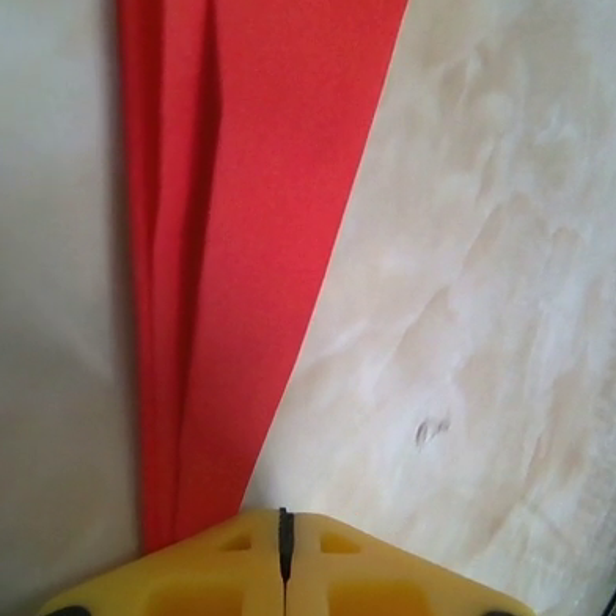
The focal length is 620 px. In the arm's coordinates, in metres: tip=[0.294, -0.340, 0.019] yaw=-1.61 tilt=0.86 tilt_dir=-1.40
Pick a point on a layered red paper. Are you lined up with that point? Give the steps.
Layered red paper: pixel (258, 40)
Spot straight below the gripper: (266, 533)
Error right in the picture ≈ -0.005 m
Error up in the picture ≈ 0.070 m
Picture right, in the arm's axes = (cos(yaw), sin(yaw)) = (cos(-1.61), sin(-1.61)) = (-0.039, -0.999)
Picture up, in the arm's axes = (-sin(yaw), cos(yaw)) = (0.999, -0.039)
Move = error right × picture right + error up × picture up = -0.005 × (-0.039, -0.999) + 0.070 × (0.999, -0.039) = (0.070, 0.002) m
New position = tip + move = (0.294, -0.340) + (0.070, 0.002) = (0.364, -0.338) m
Distance to move = √(0.070² + 0.002²) = 0.070 m
Lined up (within 0.02 m)? 0.070 ≥ 0.02, so no
